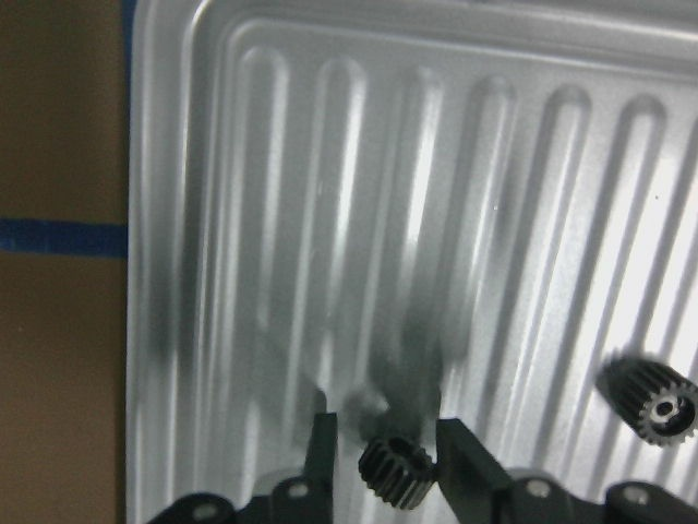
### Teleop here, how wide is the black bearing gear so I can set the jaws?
~2.1 centimeters

